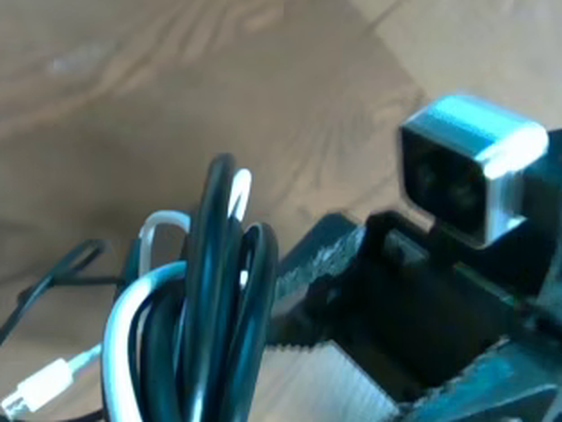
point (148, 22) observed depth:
57.7 centimeters
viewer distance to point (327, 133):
69.2 centimeters
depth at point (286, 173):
60.6 centimeters
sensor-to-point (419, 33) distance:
86.4 centimeters
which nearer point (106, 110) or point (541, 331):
point (541, 331)
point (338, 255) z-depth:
26.2 centimeters
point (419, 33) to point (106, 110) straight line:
52.7 centimeters
